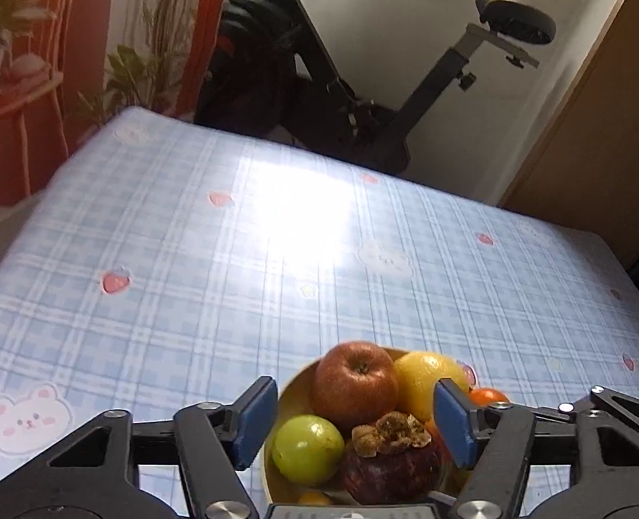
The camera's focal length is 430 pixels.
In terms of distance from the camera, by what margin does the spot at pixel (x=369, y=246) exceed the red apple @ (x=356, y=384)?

192 mm.

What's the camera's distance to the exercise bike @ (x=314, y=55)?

1039 mm.

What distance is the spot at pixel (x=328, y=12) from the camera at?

1201 mm.

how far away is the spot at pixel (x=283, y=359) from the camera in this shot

308 mm.

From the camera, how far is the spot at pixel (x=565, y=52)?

846 mm.

